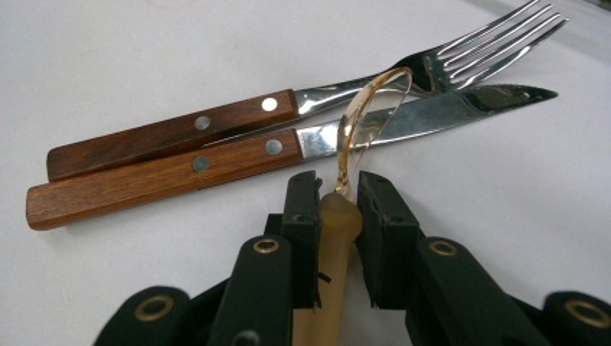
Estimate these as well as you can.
What is the Euclidean distance between the translucent amber spoon at [339, 222] and the wooden-handled knife at [179, 176]? Tell me briefly. Answer: My estimate is 6.1 centimetres.
Depth of the wooden-handled fork at [218, 121] from the viewer? Tell me briefly. Answer: Somewhere near 11.9 centimetres.
between the translucent amber spoon at [339, 222] and the wooden-handled knife at [179, 176] which is further from camera
Tell me briefly. Answer: The wooden-handled knife, I'd say.
how far between pixel [111, 67] and the wooden-handled fork at [218, 121]
Tell me briefly. Answer: Roughly 6.6 centimetres.
Does pixel [150, 241] lie farther from the camera than pixel [111, 67]? Yes or no? Answer: No
What distance is pixel [551, 121] from the camera at? Tell me briefly. Answer: Its depth is about 12.2 centimetres.
pixel [513, 254] or pixel [575, 65] nearer to camera
Tell me briefly. Answer: Pixel [513, 254].
If I'm looking through this camera, how far away is pixel [65, 329]? Tell me briefly. Answer: Close to 10.2 centimetres.
